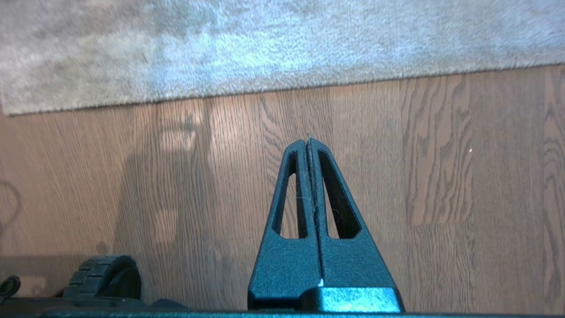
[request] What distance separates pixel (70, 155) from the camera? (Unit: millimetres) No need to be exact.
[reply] about 532 mm
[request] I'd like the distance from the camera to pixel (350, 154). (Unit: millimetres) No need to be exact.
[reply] about 512 mm
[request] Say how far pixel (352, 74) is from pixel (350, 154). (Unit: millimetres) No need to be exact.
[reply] about 140 mm
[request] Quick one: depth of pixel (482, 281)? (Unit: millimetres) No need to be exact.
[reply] about 532 mm
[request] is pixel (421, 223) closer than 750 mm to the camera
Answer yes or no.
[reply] yes
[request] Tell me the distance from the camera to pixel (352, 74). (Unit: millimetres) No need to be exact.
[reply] about 493 mm
